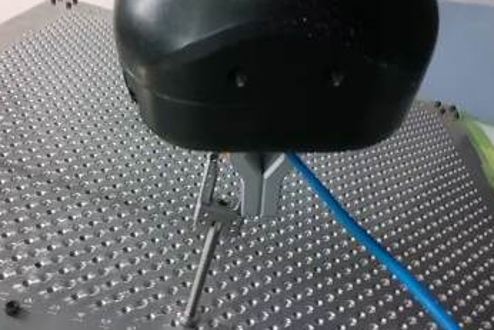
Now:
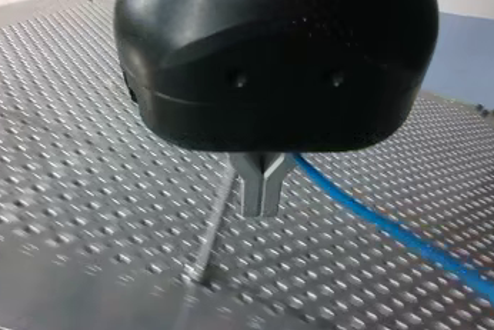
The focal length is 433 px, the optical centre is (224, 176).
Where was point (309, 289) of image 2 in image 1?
[273, 323]
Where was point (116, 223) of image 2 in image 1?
[118, 275]
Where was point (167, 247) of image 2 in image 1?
[161, 295]
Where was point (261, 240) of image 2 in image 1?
[237, 279]
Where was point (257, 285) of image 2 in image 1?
[234, 323]
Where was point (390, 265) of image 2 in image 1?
[339, 291]
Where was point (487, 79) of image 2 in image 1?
[450, 66]
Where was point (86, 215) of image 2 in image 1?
[93, 269]
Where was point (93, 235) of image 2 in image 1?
[101, 289]
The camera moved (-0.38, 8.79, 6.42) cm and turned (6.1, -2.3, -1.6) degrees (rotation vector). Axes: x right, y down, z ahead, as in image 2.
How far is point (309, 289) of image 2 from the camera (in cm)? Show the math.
Same point in image 1: (273, 323)
Lens distortion: small
With the camera's turn undone = (273, 323) rotated by (-6.1, 2.3, 1.6) degrees = (288, 379)
Shift in y = 379 - 289 = 90 px
Pixels from centre = 379 - 176 = 203 px
Depth = (focal length * move down - pixels from centre * move ahead) / shift = (433 * 8.79 - 203 * 6.42) / 90 = (3806.07 - 1303.26) / 90 = 2502.81 / 90 = 27.8 cm
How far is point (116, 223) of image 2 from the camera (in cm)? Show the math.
Same point in image 1: (118, 275)
Lens distortion: small
With the camera's turn undone = (118, 275) rotated by (-6.1, 2.3, 1.6) degrees = (130, 321)
Shift in y = 321 - 223 = 98 px
Pixels from centre = 321 - 176 = 145 px
Depth = (focal length * move down - pixels from centre * move ahead) / shift = (433 * 8.79 - 145 * 6.42) / 98 = (3806.07 - 930.9) / 98 = 2875.17 / 98 = 29.3 cm
